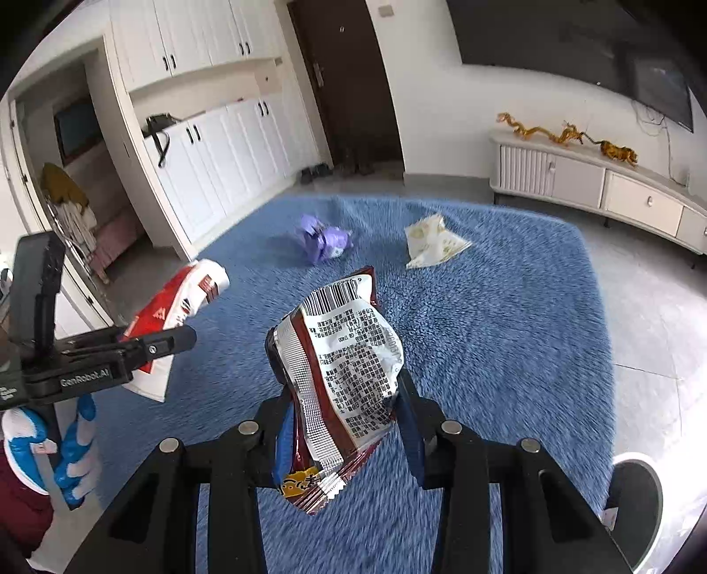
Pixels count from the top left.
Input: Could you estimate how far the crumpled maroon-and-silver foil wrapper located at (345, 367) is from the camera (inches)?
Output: 4.1
